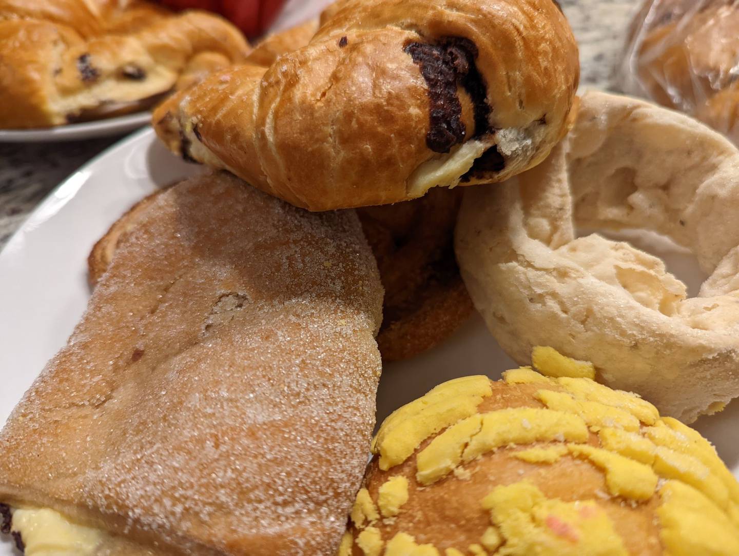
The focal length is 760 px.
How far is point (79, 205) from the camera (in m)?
0.32
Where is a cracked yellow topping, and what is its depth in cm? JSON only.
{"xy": [494, 437], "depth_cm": 20.2}
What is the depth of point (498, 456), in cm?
20.0
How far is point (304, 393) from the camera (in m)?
0.21
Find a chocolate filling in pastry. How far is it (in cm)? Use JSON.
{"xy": [445, 87], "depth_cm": 21.5}
